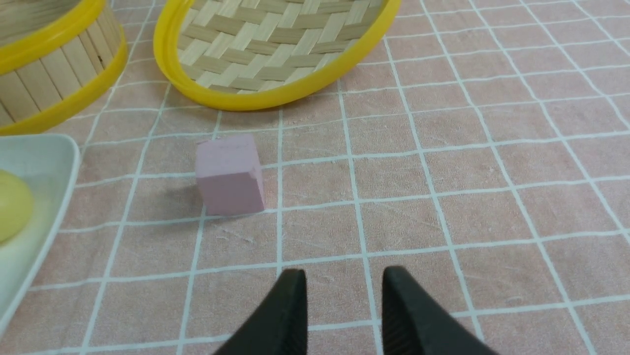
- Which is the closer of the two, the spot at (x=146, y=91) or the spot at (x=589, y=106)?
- The spot at (x=589, y=106).
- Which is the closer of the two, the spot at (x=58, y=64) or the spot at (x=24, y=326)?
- The spot at (x=24, y=326).
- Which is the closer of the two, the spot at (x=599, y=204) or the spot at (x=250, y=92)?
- The spot at (x=599, y=204).
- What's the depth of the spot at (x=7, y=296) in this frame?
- 243 millimetres.
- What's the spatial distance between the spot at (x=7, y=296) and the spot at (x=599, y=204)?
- 336 millimetres.
